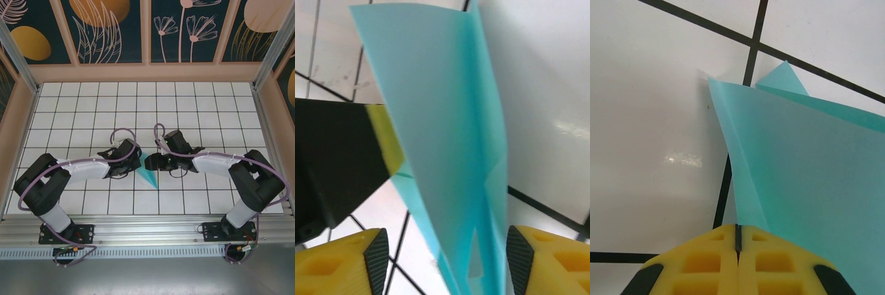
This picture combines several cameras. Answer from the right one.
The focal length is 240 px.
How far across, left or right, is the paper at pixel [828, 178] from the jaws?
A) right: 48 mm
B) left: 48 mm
A) right: 48 mm

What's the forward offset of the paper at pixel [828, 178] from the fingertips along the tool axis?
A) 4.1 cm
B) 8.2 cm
A) 4.1 cm

